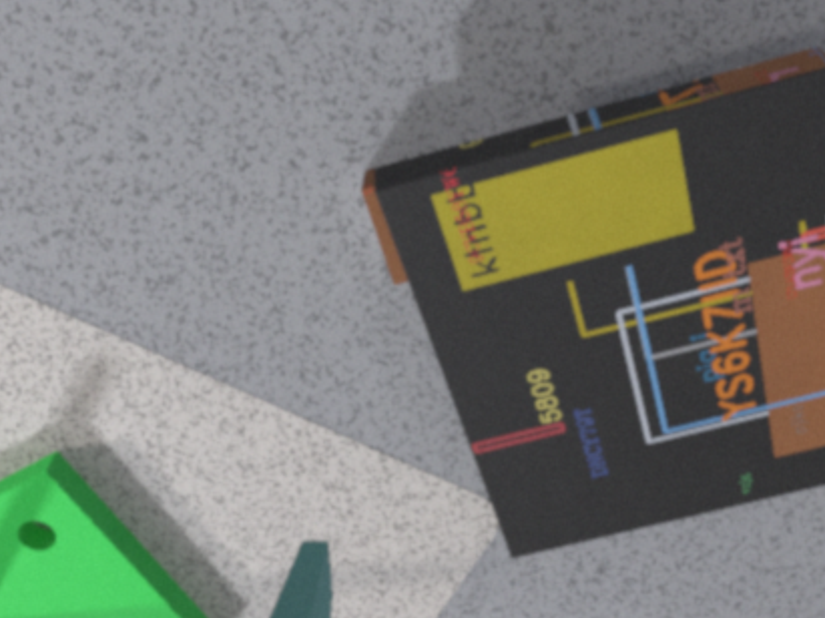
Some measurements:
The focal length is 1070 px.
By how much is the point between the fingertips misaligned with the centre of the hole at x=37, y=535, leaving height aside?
21cm
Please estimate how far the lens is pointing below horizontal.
63°
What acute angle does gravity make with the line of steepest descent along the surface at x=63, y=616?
90°
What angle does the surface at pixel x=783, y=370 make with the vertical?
82°
